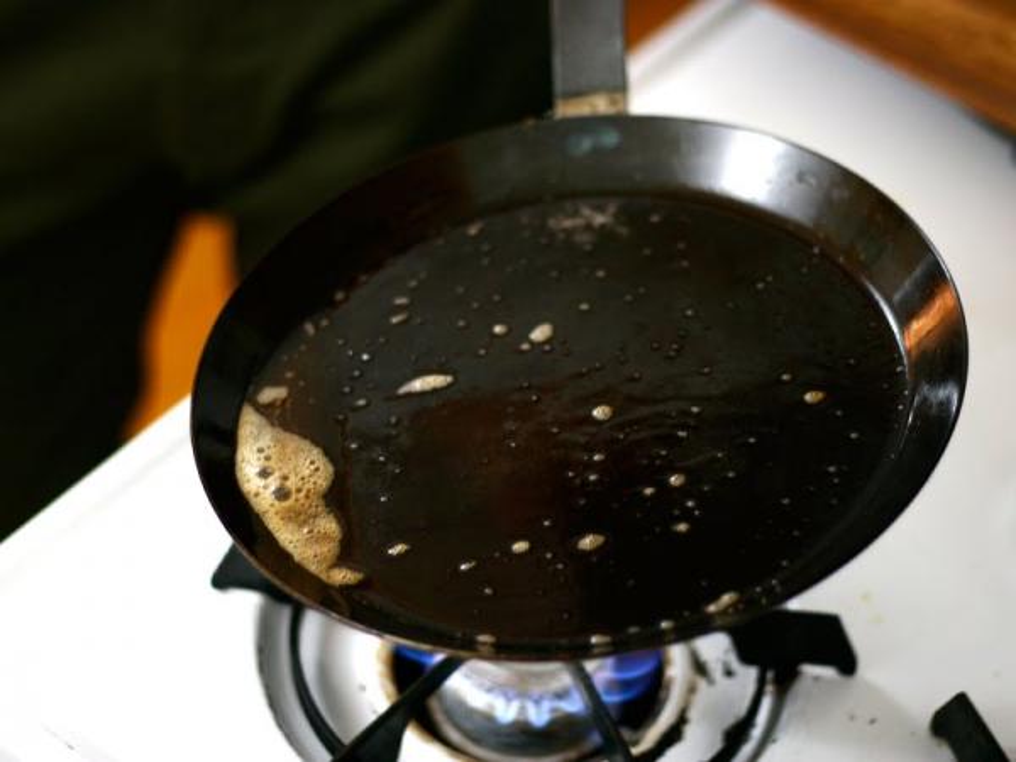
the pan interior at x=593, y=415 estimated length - 0.209 metres
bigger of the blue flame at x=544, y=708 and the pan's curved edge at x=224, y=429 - the pan's curved edge
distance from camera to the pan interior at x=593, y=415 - 0.594 metres
